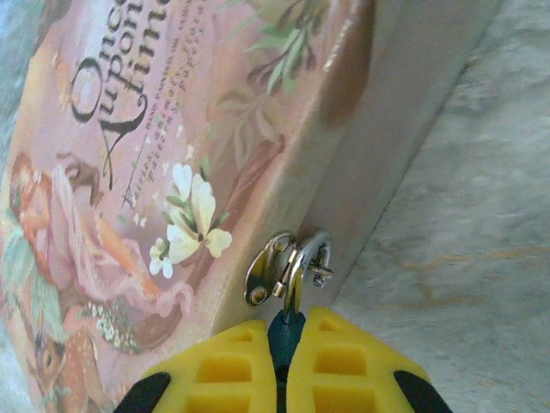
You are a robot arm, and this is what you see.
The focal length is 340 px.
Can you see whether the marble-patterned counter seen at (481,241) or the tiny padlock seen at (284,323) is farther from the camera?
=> the marble-patterned counter
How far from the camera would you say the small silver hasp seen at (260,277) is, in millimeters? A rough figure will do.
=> ~88 mm
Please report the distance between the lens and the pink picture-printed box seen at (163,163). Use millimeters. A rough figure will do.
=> ~106 mm
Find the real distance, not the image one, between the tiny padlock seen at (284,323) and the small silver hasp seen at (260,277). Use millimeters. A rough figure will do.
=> ~14 mm
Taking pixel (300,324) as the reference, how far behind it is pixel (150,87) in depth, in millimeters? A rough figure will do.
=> ~25 mm
